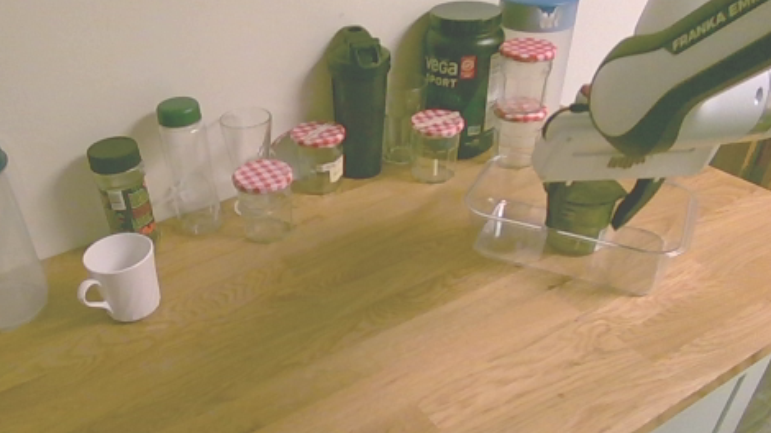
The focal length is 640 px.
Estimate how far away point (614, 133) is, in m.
0.540
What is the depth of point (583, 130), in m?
0.677
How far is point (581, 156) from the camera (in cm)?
70.4
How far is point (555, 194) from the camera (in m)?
0.773
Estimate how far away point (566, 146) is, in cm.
69.1
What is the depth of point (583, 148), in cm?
69.8
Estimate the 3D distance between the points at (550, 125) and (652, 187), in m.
0.175
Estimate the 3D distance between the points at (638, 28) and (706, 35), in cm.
17.7
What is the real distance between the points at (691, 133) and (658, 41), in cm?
8.2
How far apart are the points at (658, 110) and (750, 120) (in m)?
0.091
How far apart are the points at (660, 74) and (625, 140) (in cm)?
6.0
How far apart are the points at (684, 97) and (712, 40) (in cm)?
4.4
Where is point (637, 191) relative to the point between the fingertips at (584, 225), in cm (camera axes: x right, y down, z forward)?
4.1, -3.8, -5.1
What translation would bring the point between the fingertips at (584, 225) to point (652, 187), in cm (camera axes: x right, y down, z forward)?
5.3, -4.0, -6.3
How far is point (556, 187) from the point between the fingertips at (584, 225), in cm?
9.3
